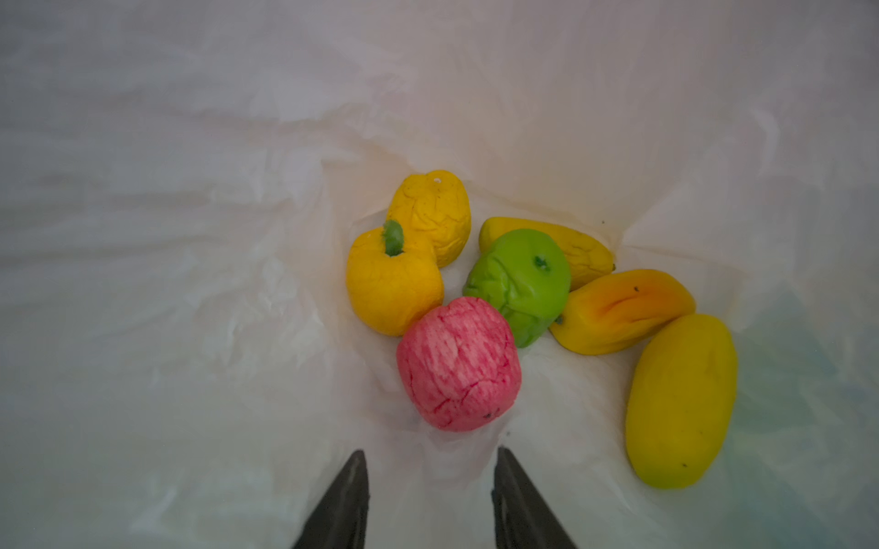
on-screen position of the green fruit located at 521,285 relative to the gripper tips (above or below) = Above.
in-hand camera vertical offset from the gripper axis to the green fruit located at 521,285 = 0.3 inches up.
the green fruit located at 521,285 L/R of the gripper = Right.
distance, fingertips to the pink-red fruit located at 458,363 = 2.1 inches.
